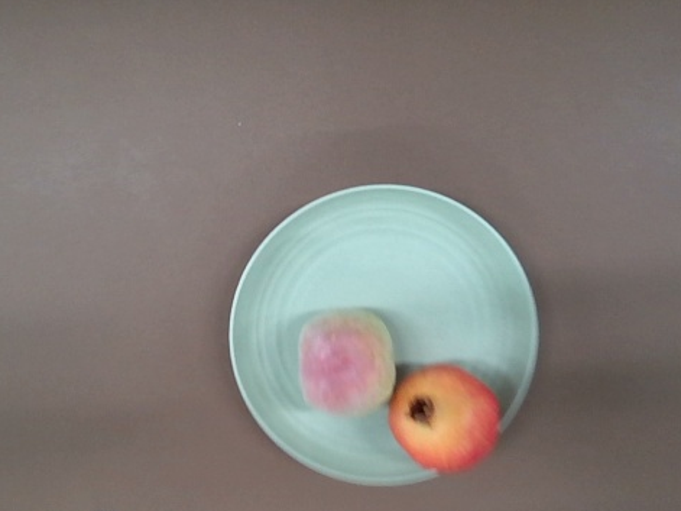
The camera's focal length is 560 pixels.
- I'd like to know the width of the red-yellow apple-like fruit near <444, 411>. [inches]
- Approximately 3.1in.
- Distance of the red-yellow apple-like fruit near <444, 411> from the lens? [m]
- Approximately 0.389m.
